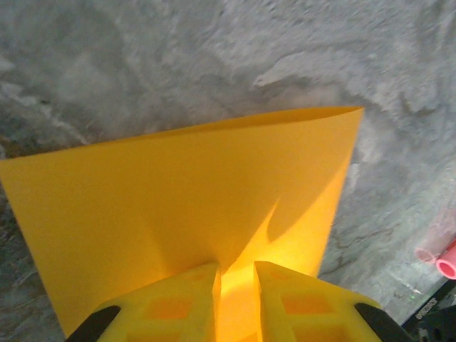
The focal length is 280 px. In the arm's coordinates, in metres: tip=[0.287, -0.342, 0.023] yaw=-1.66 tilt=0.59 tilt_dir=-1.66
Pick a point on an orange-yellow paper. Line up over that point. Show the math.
Orange-yellow paper: at (121, 215)
Spot straight below the gripper: (230, 270)
Error right in the image ≈ -0.030 m
Error up in the image ≈ 0.035 m
Image right, in the arm's axes = (cos(yaw), sin(yaw)) = (cos(-1.66), sin(-1.66)) = (-0.089, -0.996)
Image up, in the arm's axes = (-sin(yaw), cos(yaw)) = (0.996, -0.089)
Move = error right * image right + error up * image up = -0.030 * (-0.089, -0.996) + 0.035 * (0.996, -0.089) = (0.038, 0.027) m
New position = tip + move = (0.287, -0.342) + (0.038, 0.027) = (0.325, -0.315) m
Length of the move = sqrt(0.038^2 + 0.027^2) = 0.047 m
Lined up before the move (within 0.02 m)? 0.047 >= 0.02, so no
